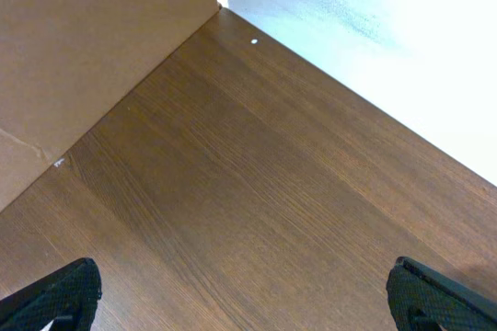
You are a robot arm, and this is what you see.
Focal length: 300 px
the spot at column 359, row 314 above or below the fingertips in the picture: below
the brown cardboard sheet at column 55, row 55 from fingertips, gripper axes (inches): 10.2 to the left, 1.2 up, 13.7 forward
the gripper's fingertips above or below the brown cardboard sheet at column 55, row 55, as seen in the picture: below
